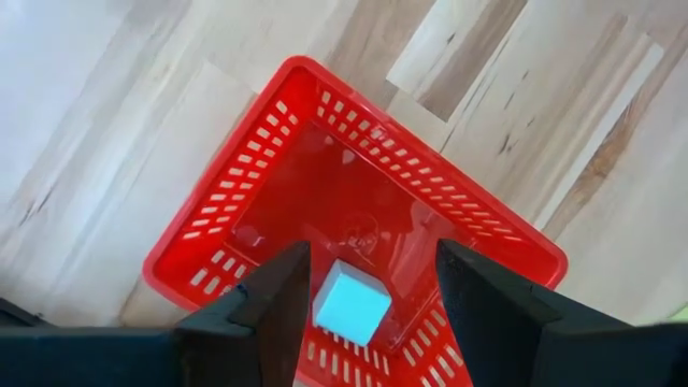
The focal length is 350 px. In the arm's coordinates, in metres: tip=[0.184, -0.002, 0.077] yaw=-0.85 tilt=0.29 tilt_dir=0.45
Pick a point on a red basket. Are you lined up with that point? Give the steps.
Red basket: at (215, 219)
Spot straight below the gripper: (352, 218)
Offset right in the image ~ -0.069 m
Offset up in the image ~ 0.005 m
Image right, in the arm's axes = (cos(yaw), sin(yaw)) = (cos(-0.85), sin(-0.85)) = (0.660, -0.751)
Image up, in the arm's axes = (-sin(yaw), cos(yaw)) = (0.751, 0.660)
Move = offset right * image right + offset up * image up = -0.069 * (0.660, -0.751) + 0.005 * (0.751, 0.660) = (-0.042, 0.055) m
Target = tip + move = (0.184, -0.002) + (-0.042, 0.055) = (0.142, 0.053) m
Distance to move = sqrt((-0.042)**2 + 0.055**2) = 0.069 m
Lined up (within 0.02 m)? 0.069 >= 0.02, so no
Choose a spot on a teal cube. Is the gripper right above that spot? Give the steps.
Teal cube: at (352, 303)
Spot straight below the gripper: (352, 218)
Offset right in the image ~ -0.003 m
Offset up in the image ~ -0.040 m
Image right, in the arm's axes = (cos(yaw), sin(yaw)) = (cos(-0.85), sin(-0.85)) = (0.660, -0.751)
Image up, in the arm's axes = (-sin(yaw), cos(yaw)) = (0.751, 0.660)
Move = offset right * image right + offset up * image up = -0.003 * (0.660, -0.751) + (-0.040) * (0.751, 0.660) = (-0.032, -0.024) m
Target = tip + move = (0.184, -0.002) + (-0.032, -0.024) = (0.152, -0.026) m
Distance to move = sqrt((-0.032)**2 + (-0.024)**2) = 0.040 m
Lined up (within 0.02 m)? 0.040 >= 0.02, so no
